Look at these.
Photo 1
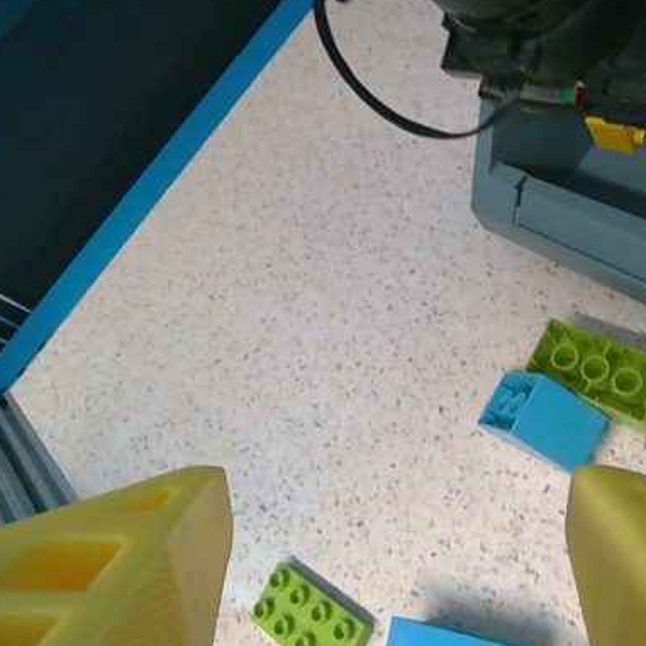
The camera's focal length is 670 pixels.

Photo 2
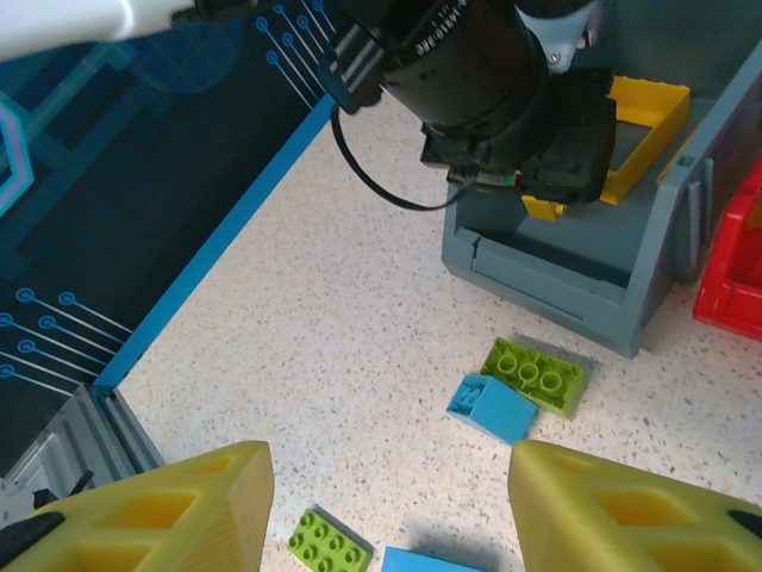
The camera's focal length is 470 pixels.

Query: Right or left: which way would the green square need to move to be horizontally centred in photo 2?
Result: Left
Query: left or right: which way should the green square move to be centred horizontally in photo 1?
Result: Left
